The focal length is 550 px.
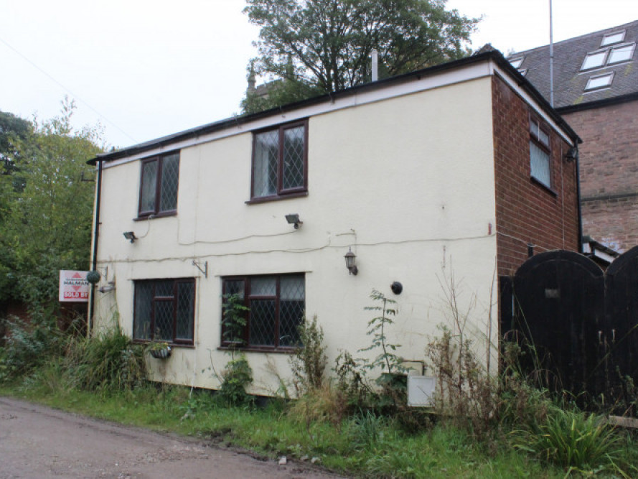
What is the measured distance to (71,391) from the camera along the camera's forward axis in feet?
33.0

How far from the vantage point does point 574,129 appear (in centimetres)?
1597

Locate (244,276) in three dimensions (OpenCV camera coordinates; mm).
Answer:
(-1263, 633, 9383)

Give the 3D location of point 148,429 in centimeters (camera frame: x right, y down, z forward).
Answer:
(-245, 273, 801)

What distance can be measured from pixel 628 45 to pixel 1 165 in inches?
785

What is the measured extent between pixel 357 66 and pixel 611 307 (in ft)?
58.1

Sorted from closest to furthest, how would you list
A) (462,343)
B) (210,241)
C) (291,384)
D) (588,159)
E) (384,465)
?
(384,465) < (462,343) < (291,384) < (210,241) < (588,159)

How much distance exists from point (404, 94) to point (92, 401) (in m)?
7.19

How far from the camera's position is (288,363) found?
850 cm

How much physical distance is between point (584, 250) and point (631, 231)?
16.5 ft

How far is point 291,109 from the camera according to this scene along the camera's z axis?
9.12 metres

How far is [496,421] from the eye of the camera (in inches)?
231

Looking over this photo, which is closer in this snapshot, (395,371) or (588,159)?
(395,371)

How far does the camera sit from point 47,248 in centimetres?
1387

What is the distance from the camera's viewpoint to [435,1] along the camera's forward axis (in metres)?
22.4

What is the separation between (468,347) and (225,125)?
232 inches

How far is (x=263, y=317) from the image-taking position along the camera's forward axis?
9.08 meters

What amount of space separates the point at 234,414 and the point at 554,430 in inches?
181

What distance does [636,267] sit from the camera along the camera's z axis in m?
5.84

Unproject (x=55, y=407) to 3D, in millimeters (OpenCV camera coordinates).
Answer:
(-4460, 2847, 9473)

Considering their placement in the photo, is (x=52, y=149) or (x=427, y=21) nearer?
(x=52, y=149)

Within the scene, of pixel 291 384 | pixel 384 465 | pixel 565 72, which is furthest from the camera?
pixel 565 72
